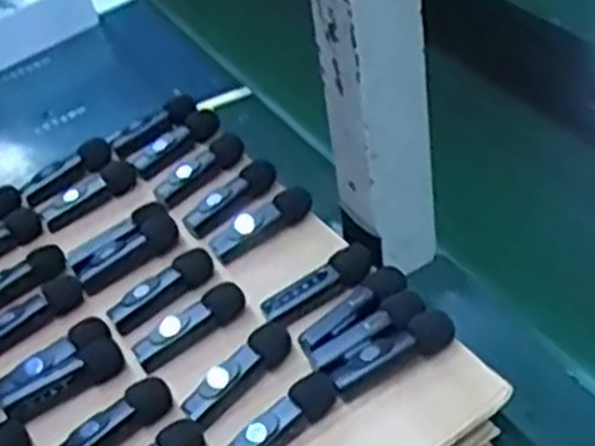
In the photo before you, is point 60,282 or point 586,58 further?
point 586,58

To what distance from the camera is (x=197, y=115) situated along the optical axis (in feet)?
1.945

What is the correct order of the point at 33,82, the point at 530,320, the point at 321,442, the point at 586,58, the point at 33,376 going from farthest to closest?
the point at 33,82
the point at 586,58
the point at 530,320
the point at 33,376
the point at 321,442

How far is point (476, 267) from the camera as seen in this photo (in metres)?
0.519

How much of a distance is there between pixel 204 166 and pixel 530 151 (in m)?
0.242

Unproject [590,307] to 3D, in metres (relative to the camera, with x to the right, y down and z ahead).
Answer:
(0.171, 0.050, 0.504)

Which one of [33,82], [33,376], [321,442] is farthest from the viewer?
[33,82]

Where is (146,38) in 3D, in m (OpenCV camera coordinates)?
(-0.138, -0.169, 0.798)

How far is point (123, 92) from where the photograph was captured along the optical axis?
0.751m

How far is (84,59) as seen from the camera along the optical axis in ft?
2.635

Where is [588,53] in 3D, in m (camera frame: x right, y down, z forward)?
(0.226, -0.132, 0.674)

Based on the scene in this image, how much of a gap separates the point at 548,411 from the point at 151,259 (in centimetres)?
23.7

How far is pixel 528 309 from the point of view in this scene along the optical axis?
497 mm

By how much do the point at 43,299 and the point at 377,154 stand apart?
0.206 m

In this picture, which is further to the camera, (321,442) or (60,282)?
(60,282)

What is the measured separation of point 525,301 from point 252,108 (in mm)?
292

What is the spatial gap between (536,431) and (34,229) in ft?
1.053

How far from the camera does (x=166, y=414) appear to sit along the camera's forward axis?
0.423 metres

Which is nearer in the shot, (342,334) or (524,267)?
(342,334)

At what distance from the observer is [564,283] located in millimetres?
519

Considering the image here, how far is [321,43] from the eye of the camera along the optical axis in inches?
16.98

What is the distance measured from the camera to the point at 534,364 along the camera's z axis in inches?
18.24

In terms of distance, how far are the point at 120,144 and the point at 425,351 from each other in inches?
10.77
